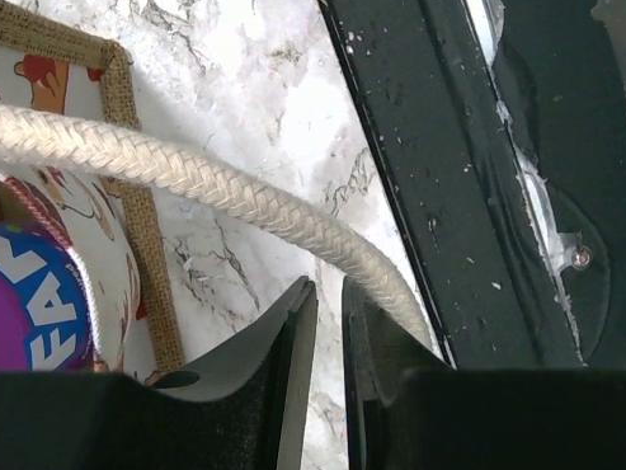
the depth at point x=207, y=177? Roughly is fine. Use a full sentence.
The image puts point x=207, y=177 at a depth of 75 mm.
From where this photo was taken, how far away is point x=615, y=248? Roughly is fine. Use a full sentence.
From the viewpoint of this photo, point x=615, y=248 is 237 mm away.
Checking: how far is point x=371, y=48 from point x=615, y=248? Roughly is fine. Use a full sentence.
Between point x=371, y=48 and point x=615, y=248, the distance is 156 mm.
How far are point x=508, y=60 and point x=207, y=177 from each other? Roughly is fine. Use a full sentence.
The actual distance between point x=508, y=60 and point x=207, y=177 is close to 202 mm.
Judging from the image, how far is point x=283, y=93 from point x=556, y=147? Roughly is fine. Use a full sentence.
The straight-line distance between point x=283, y=93 and point x=556, y=147 is 134 mm.
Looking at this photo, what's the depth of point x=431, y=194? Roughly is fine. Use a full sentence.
From the lens, point x=431, y=194 is about 238 mm away.
